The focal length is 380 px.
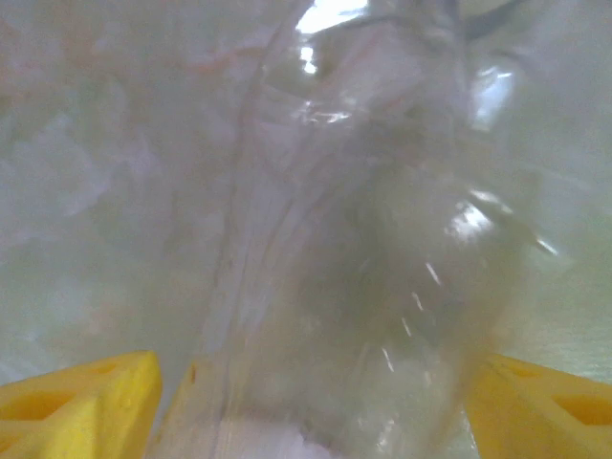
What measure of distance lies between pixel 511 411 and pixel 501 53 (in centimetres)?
8.1

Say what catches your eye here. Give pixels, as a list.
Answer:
- clear crushed plastic bottle (363, 287)

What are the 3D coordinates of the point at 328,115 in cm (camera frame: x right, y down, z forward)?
(0.6, -3.1, 10.2)

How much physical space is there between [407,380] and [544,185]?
0.210 ft

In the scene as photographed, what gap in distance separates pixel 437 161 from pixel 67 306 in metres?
0.133

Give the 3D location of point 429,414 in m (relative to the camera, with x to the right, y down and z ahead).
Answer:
(0.036, 0.054, 0.109)

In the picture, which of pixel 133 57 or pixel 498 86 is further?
pixel 133 57

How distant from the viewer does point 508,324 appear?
0.100m

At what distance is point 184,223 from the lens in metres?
0.117

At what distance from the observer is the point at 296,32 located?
100mm

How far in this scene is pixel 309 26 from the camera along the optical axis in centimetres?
9.9

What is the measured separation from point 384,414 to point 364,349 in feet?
0.070

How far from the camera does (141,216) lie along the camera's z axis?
12.0cm

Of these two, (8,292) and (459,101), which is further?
(8,292)

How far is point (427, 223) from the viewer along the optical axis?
0.100 metres

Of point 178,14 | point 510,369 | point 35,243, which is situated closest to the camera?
point 510,369

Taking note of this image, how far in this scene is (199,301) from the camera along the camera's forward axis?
0.395 feet

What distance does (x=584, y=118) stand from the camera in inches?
3.48
